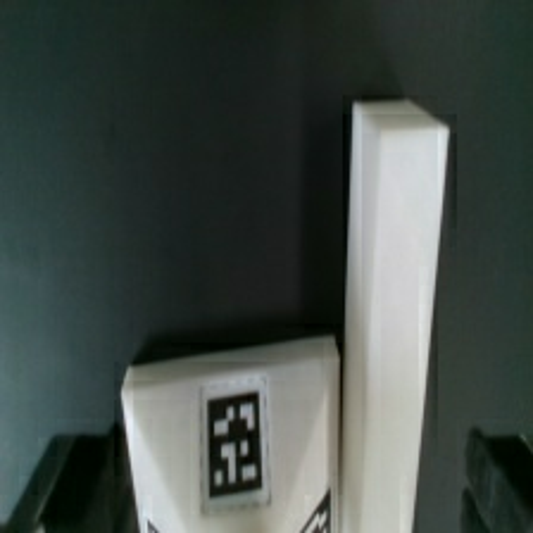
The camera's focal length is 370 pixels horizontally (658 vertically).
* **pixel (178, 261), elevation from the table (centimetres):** 0.0
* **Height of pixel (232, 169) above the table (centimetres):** 0.0
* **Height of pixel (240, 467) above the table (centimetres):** 2.3
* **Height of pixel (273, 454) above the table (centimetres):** 2.1
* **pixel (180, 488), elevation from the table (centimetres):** 2.4
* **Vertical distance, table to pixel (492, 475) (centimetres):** 8.2
